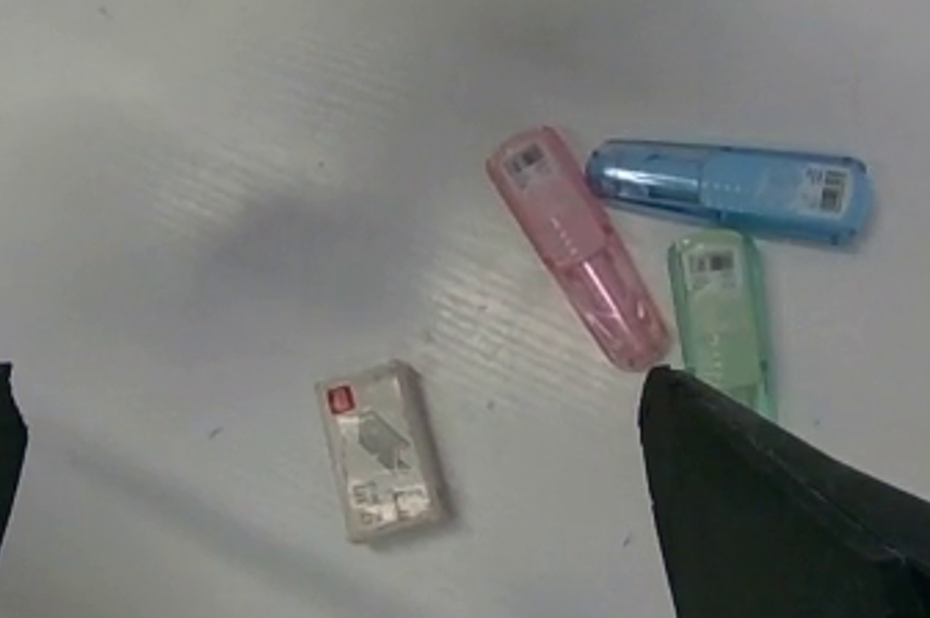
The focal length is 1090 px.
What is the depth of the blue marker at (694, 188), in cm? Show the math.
Real span ≈ 8.5 cm
Opposite edges: (588, 179), (871, 203)
Span in pixels = √((871 - 588)² + (203 - 179)²) = 284 px
Distance = focal length × real span / span in pixels = 1090 × 8.5 / 284 = 32.6 cm
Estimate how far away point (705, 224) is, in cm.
34.2
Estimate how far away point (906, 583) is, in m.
0.08
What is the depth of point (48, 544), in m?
0.40
